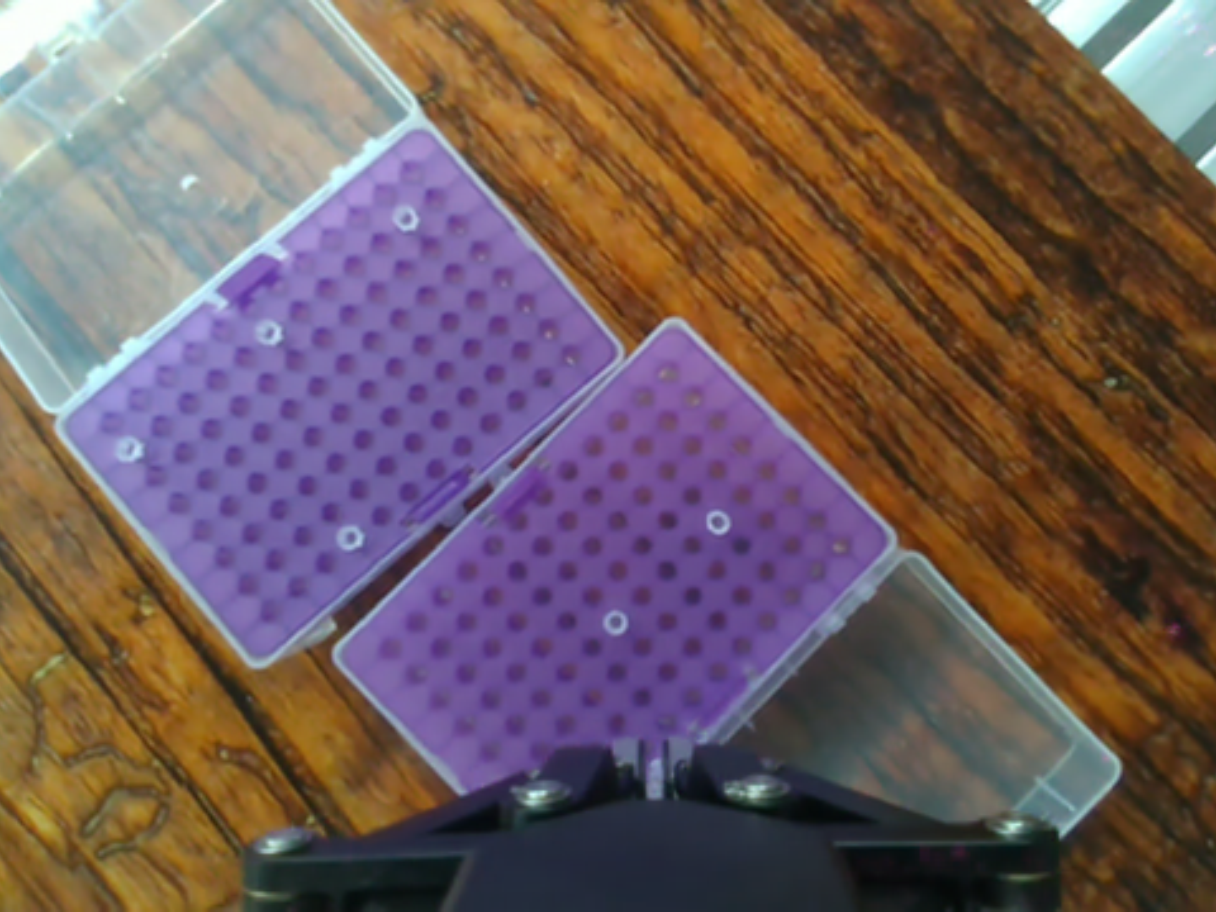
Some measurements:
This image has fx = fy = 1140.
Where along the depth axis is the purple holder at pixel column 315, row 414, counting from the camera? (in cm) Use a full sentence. The purple holder at pixel column 315, row 414 has a depth from the camera of 28.6 centimeters.
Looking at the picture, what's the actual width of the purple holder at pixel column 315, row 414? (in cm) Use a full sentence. For the purple holder at pixel column 315, row 414, the width is 8.1 centimeters.
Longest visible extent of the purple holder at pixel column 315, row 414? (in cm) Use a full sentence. The longest visible dimension of the purple holder at pixel column 315, row 414 is 11.9 centimeters.
